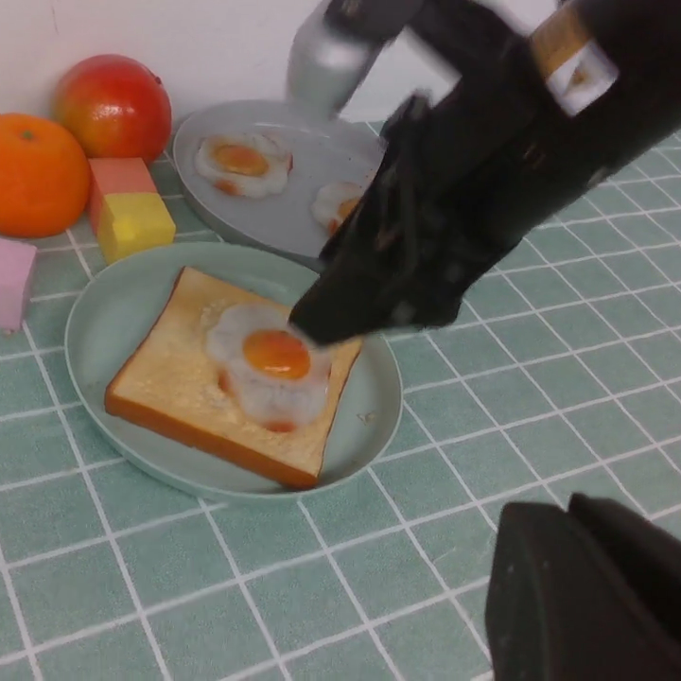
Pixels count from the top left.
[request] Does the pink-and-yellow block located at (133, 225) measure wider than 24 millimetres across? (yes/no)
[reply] Yes
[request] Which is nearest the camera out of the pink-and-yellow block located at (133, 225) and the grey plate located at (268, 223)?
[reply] The pink-and-yellow block
